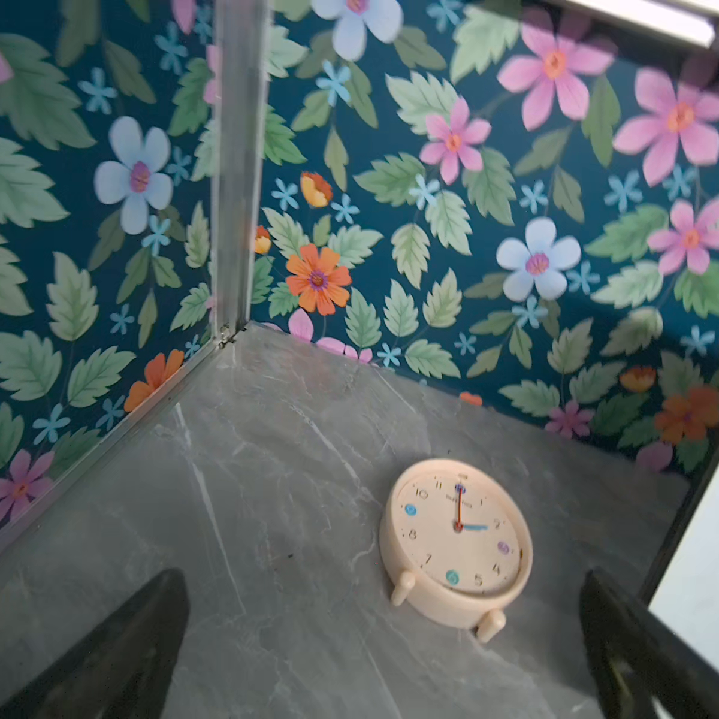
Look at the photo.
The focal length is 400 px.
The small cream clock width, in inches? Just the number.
4.7
